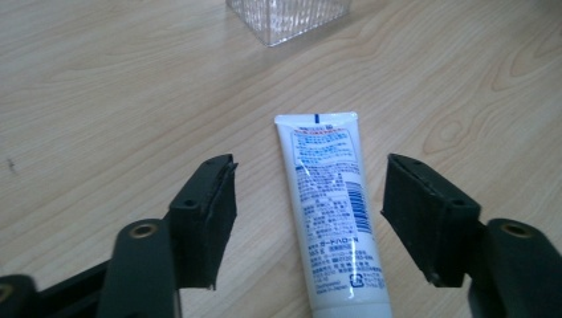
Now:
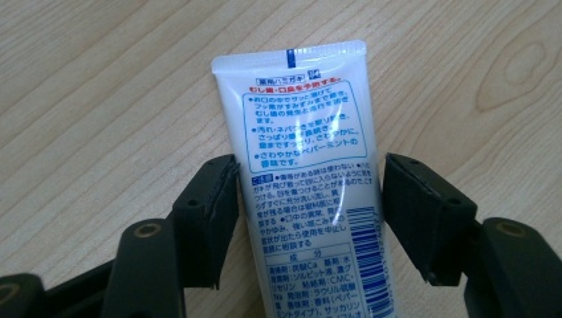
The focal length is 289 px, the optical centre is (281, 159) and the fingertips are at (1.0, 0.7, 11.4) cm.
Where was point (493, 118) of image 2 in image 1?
[434, 158]
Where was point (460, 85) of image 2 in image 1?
[413, 139]
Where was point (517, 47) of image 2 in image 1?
[445, 122]
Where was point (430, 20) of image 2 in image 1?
[393, 107]
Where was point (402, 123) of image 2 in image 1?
[379, 157]
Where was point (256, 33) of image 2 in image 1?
[298, 108]
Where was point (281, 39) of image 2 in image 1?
[311, 111]
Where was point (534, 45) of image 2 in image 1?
[455, 122]
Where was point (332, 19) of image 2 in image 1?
[339, 103]
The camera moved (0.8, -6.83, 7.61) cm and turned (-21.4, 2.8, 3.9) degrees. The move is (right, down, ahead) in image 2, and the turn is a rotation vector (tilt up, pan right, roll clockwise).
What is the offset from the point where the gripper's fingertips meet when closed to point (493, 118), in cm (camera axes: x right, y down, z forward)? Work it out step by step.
In image 1: (434, 158)
Lens distortion: small
Without the rotation = (434, 158) rotated by (21.4, -2.8, -3.9) degrees = (424, 35)
Shift in y = 35 − 118 = -83 px
Pixels from centre = 35 − 159 = -124 px
Depth = (focal length × move down − pixels from centre × move ahead) / shift = (289 × (-6.83) − (-124) × 7.61) / (-83) = (-1973.87 − (-943.64)) / (-83) = -1030.23 / (-83) = 12.4 cm
Right of the camera = (x − centre x) × depth / focal length = (493 − 281) × 12.4 / 289 = 9.1 cm
Down from the camera = (y − centre y) × depth / focal length = (118 − 159) × 12.4 / 289 = -1.8 cm
Offset = (right, down, depth) − fingertips = (9.1, -1.8, 12.4) − (1.0, 0.7, 11.4) = (8.1, -2.5, 1.0) cm
Between the fingers? no
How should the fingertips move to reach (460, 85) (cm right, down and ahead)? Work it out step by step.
In image 1: (413, 139)
Lens distortion: small
Without the rotation = (413, 139) rotated by (21.4, -2.8, -3.9) degrees = (404, 14)
Shift in y = 14 − 85 = -71 px
Pixels from centre = 14 − 159 = -145 px
Depth = (focal length × move down − pixels from centre × move ahead) / shift = (289 × (-6.83) − (-145) × 7.61) / (-71) = (-1973.87 − (-1103.45)) / (-71) = -870.42 / (-71) = 12.3 cm
Right of the camera = (x − centre x) × depth / focal length = (460 − 281) × 12.3 / 289 = 7.6 cm
Down from the camera = (y − centre y) × depth / focal length = (85 − 159) × 12.3 / 289 = -3.1 cm
Offset = (right, down, depth) − fingertips = (7.6, -3.1, 12.3) − (1.0, 0.7, 11.4) = (6.6, -3.8, 0.9) cm
Between the fingers? no
